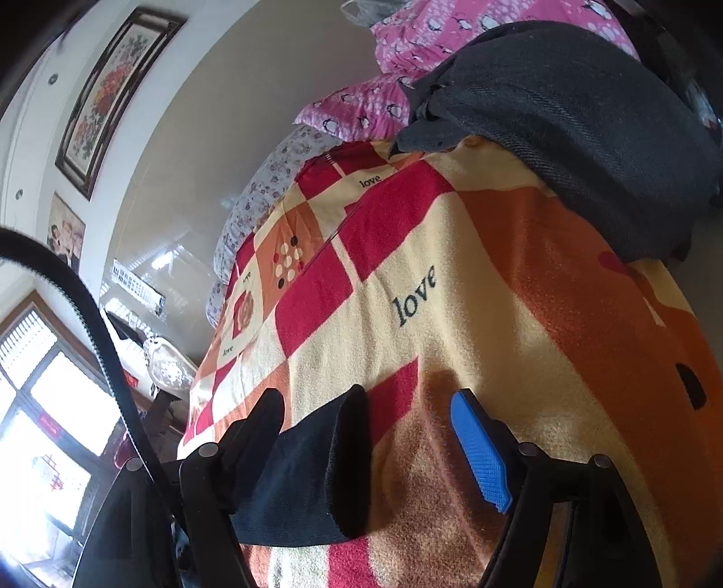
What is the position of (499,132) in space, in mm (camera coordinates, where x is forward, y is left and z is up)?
(242, -159, 219)

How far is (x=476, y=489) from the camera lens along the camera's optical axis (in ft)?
0.31

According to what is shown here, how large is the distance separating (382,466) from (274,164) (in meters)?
1.04

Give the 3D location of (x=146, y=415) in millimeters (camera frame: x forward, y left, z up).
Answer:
(1422, 1520, -670)

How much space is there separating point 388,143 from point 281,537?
2.998 ft

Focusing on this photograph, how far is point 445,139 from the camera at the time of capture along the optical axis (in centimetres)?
43.7

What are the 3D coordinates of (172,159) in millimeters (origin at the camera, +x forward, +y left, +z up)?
(1054, 1033, 862)

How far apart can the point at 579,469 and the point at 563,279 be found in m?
0.11

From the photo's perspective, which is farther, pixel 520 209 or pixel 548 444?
pixel 520 209

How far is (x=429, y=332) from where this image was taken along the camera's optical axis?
187mm

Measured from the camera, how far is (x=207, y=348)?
67.41 inches

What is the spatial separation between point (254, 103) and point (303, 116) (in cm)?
49.2

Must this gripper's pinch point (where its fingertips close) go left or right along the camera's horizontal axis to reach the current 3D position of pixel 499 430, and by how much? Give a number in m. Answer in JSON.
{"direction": "right", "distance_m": 0.046}

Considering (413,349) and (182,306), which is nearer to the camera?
(413,349)

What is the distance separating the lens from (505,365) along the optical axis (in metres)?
0.12

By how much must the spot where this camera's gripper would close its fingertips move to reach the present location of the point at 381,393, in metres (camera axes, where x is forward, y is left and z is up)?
(0.068, -0.011, -0.017)

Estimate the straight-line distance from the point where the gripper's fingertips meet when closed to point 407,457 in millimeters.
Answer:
47

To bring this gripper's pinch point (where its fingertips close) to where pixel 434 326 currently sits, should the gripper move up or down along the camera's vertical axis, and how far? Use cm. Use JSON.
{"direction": "up", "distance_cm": 3.2}

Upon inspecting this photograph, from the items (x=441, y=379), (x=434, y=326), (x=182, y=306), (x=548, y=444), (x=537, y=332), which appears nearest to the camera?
(x=548, y=444)

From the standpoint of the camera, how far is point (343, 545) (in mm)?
127

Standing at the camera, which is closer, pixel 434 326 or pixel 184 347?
pixel 434 326

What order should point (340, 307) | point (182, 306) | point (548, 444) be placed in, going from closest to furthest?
point (548, 444) → point (340, 307) → point (182, 306)

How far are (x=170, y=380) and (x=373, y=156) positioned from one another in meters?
1.86

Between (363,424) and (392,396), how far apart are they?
1.12 inches

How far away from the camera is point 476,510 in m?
0.09

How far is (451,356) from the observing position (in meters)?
0.15

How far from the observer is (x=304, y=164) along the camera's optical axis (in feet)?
2.73
